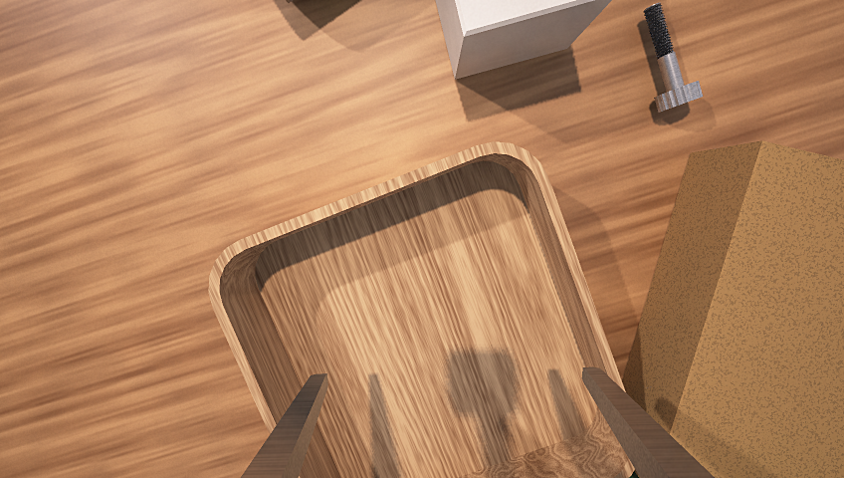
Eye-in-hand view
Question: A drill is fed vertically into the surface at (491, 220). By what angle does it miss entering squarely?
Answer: approx. 0 degrees

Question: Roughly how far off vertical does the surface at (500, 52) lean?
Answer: approx. 0 degrees

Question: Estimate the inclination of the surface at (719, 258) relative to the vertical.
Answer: approx. 0 degrees

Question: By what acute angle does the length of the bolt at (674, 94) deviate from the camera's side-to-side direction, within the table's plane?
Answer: approx. 70 degrees

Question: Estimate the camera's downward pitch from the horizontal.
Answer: approx. 84 degrees

